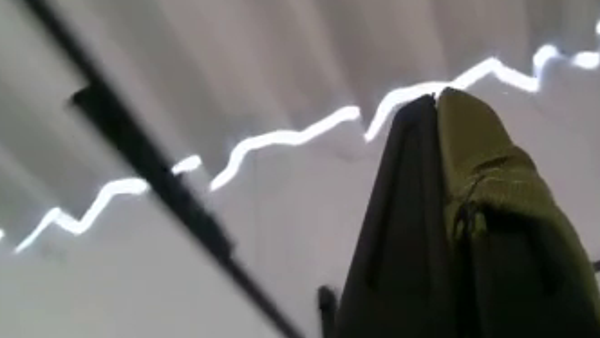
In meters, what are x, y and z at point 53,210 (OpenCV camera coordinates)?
(-0.631, 0.105, 1.645)

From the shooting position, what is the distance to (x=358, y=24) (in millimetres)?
1312

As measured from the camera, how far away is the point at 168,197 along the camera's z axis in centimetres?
67.8

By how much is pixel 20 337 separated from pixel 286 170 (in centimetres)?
71.0

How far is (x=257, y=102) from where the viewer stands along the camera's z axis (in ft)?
4.822

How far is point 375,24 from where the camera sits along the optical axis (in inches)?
51.99

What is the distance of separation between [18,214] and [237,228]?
61.2 centimetres

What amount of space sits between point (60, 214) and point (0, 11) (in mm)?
586

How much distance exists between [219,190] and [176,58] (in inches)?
14.13

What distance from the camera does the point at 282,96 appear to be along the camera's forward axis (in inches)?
57.12

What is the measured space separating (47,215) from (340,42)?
0.917m

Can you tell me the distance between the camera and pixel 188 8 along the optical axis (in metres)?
1.264

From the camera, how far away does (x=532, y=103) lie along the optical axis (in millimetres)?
1314

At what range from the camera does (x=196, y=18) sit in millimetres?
1288

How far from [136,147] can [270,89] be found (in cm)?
82.8

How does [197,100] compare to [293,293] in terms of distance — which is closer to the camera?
[293,293]

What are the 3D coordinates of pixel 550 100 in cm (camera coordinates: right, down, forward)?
(59.6, -16.1, 130.0)

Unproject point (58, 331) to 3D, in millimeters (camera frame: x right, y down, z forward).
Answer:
(-529, 363, 1427)

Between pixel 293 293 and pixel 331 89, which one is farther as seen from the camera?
pixel 331 89

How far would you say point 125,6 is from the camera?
4.098 ft
